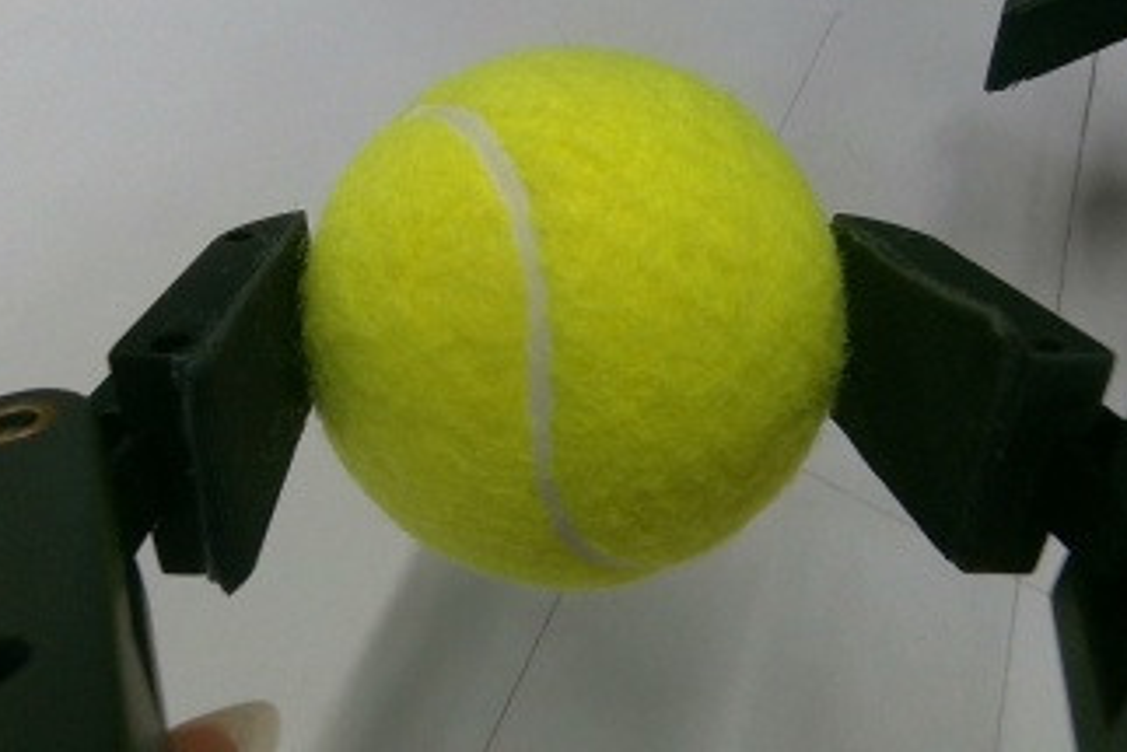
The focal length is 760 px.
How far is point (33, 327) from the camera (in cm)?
17.9
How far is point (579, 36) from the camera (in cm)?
26.4
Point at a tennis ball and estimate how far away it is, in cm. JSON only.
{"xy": [572, 288], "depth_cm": 7.6}
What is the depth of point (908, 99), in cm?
26.7
